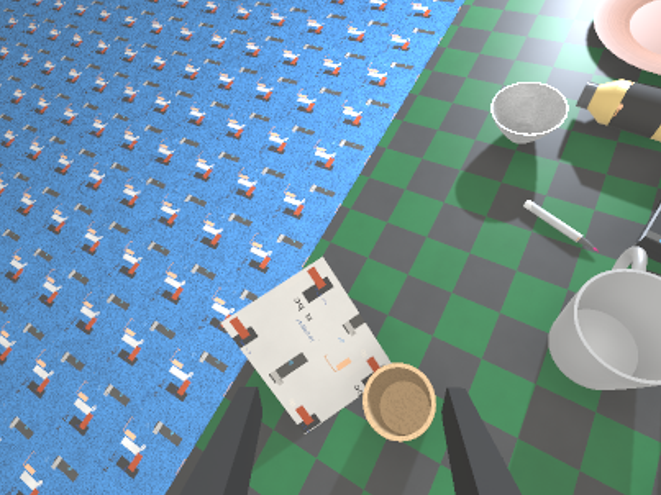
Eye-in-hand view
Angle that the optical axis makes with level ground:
60°
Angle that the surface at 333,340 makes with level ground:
40°
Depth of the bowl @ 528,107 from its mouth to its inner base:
4 cm
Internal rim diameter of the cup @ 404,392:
5 cm
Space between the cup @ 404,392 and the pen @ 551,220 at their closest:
22 cm
